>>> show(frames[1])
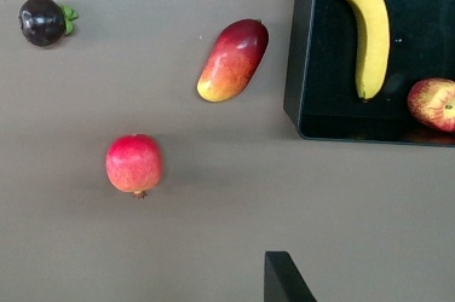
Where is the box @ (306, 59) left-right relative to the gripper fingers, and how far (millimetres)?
183 right

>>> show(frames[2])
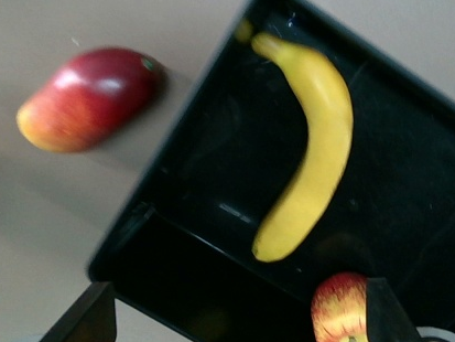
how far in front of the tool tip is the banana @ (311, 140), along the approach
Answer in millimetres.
164

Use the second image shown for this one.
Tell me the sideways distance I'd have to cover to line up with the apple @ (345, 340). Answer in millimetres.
71 right

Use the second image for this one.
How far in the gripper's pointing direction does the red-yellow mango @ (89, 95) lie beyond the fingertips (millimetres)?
152

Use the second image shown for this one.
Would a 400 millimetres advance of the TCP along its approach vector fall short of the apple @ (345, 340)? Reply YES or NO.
NO

